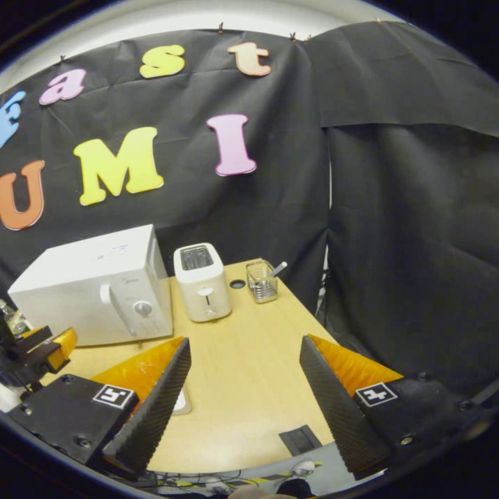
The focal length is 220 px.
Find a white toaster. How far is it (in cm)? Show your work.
Position in the image: (198, 265)
Edges: (179, 287), (224, 278)
Apparent size = sqrt((224 - 179)^2 + (287 - 278)^2) = 46 px
Actual size: about 11.4 cm
Depth = focal length * actual size / apparent size = 220 * 11.4 / 46 = 54.5 cm
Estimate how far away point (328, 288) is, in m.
1.12
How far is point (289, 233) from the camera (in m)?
0.97
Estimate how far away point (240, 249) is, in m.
0.96
